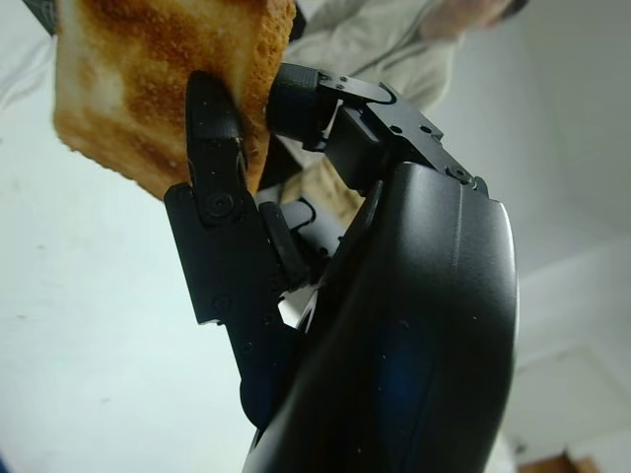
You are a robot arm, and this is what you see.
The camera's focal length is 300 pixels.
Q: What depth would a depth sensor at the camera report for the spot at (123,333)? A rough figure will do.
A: 31 centimetres.
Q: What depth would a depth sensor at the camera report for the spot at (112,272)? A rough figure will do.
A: 33 centimetres.
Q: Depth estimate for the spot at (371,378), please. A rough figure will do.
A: 5 centimetres.
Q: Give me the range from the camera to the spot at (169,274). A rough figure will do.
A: 40 centimetres.
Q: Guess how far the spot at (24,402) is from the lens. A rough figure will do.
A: 21 centimetres.
